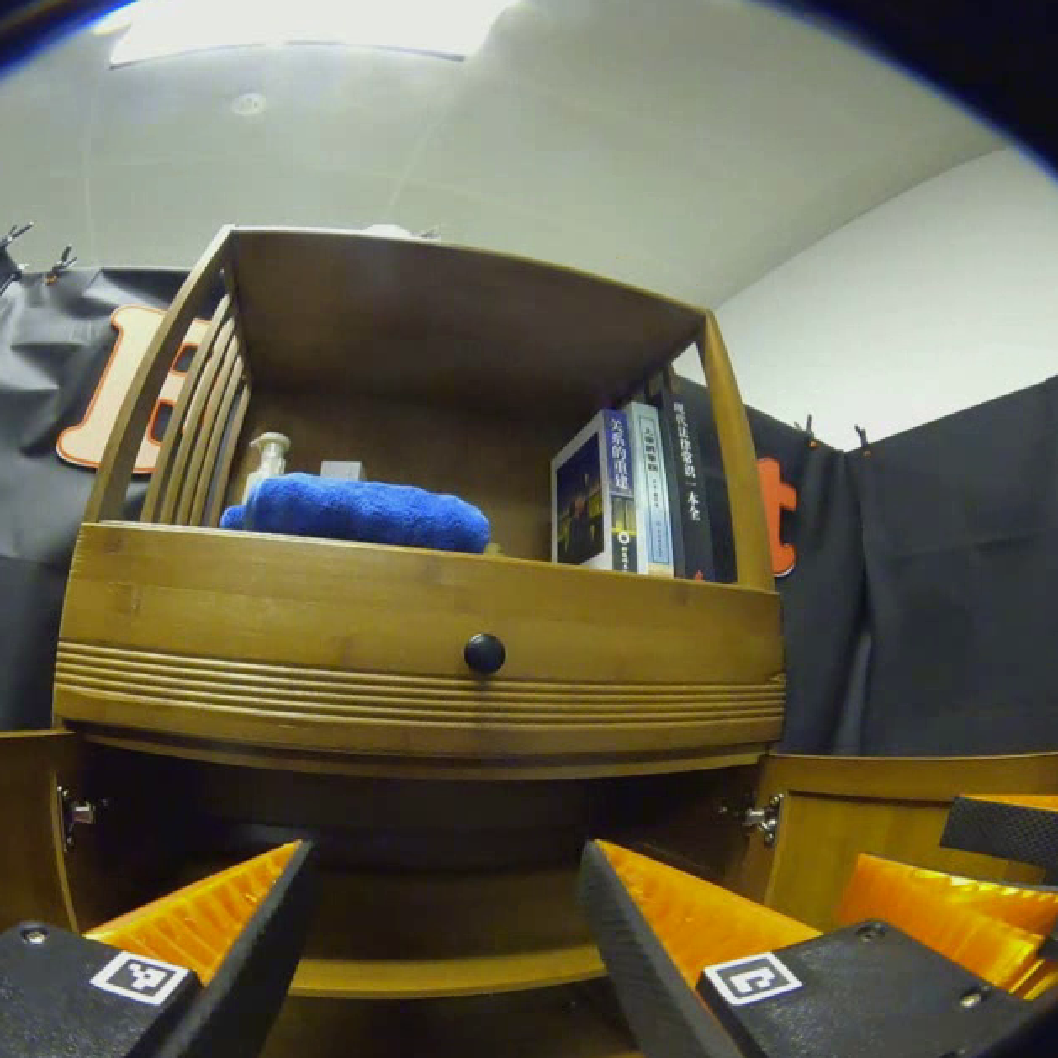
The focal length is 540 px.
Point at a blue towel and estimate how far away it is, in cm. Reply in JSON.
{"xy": [360, 510], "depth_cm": 36.2}
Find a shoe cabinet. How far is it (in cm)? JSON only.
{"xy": [421, 665], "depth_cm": 32.1}
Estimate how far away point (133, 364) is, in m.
0.659
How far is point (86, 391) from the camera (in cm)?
62.6
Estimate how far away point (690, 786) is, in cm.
46.5
